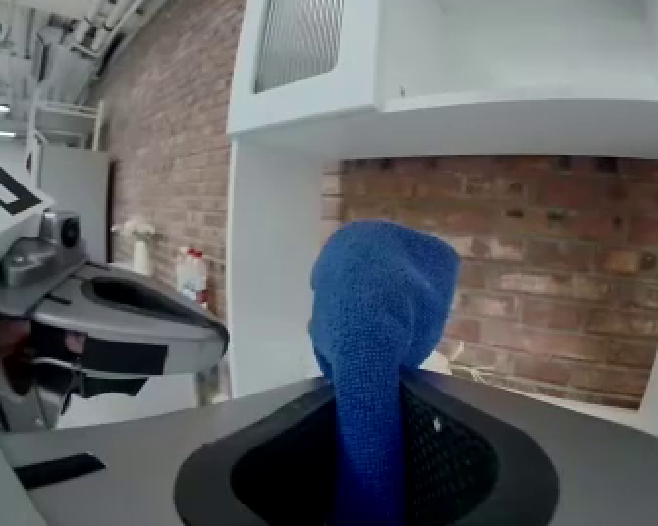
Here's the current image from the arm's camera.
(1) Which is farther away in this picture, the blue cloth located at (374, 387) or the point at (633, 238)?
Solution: the point at (633, 238)
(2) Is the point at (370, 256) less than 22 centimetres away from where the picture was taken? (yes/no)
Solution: yes
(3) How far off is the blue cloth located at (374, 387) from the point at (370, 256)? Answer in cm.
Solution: 4.7 centimetres
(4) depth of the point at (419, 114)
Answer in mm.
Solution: 299 millimetres
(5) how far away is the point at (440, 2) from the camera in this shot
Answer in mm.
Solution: 402 millimetres
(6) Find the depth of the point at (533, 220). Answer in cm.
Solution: 46.2 centimetres
